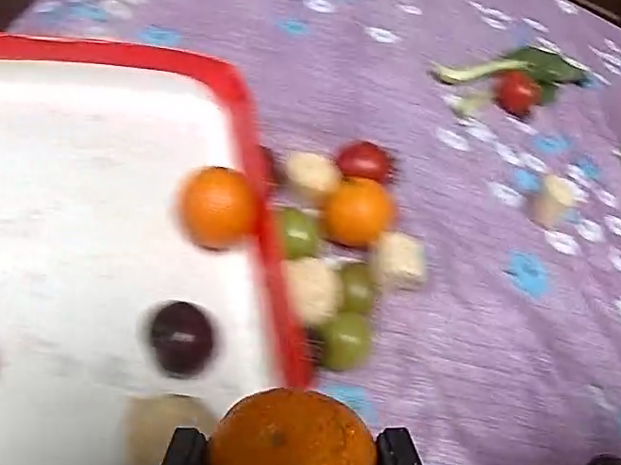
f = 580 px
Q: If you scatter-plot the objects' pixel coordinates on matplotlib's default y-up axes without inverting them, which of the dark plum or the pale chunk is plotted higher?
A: the dark plum
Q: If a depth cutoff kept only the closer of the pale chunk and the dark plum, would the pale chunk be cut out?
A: yes
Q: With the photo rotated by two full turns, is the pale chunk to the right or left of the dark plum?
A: right
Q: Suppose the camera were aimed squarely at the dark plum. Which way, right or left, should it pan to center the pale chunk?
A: right
